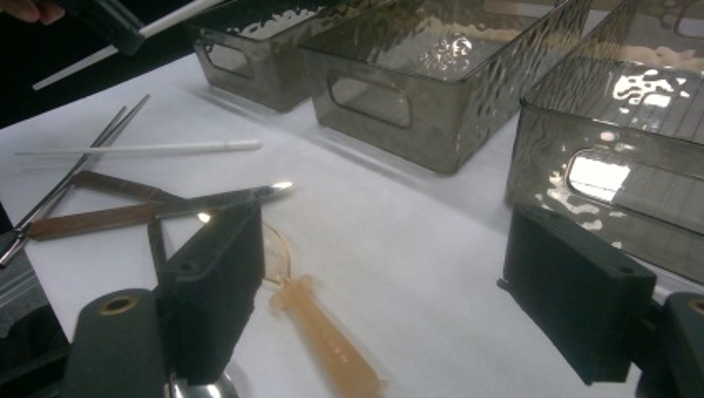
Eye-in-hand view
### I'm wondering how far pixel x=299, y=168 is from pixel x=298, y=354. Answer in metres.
~0.159 m

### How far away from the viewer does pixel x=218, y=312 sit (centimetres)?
~7.0 cm

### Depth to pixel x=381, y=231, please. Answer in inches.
~9.5 in

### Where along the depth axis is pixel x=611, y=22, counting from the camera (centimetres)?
~28.0 cm

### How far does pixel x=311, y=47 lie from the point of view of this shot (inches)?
~11.5 in

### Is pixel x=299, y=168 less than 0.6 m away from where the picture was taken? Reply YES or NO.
YES

